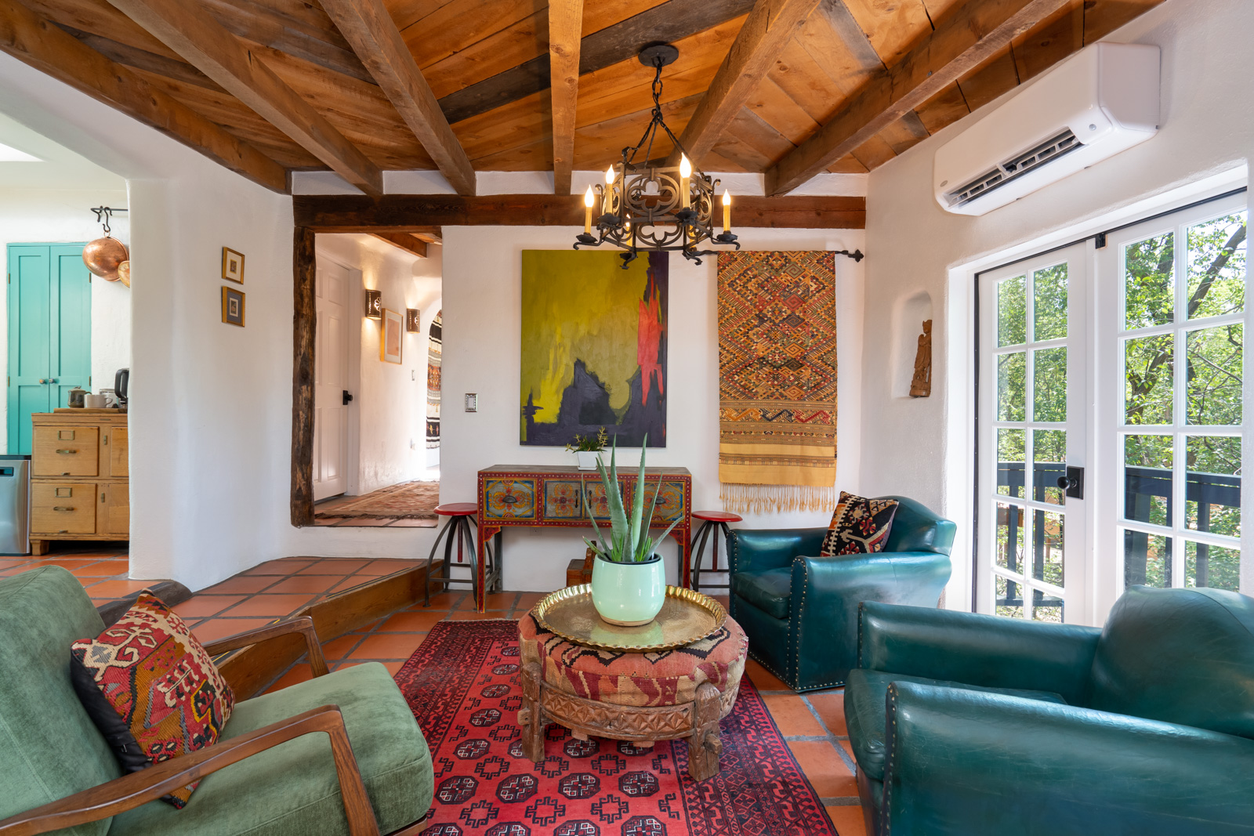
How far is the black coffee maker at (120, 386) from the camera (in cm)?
387.1
